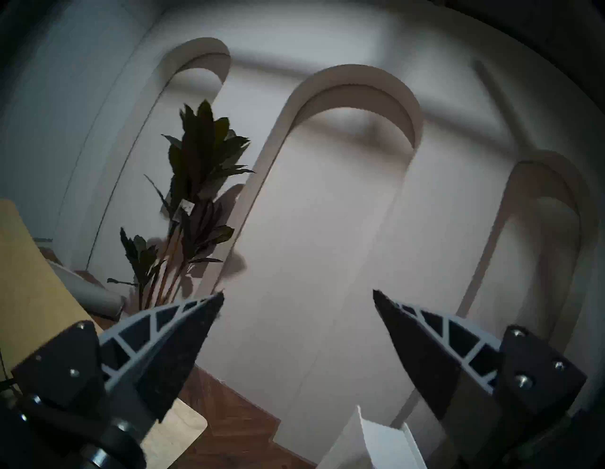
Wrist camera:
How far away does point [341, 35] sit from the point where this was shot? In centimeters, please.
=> It's about 127.3 cm away.
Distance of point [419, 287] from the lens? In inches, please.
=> The camera is 42.3 in from point [419, 287].
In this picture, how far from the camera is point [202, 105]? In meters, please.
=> 0.997 m.
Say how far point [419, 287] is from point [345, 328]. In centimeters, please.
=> approx 41.4 cm
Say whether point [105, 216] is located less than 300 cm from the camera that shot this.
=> Yep
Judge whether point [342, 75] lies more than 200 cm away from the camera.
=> Nope
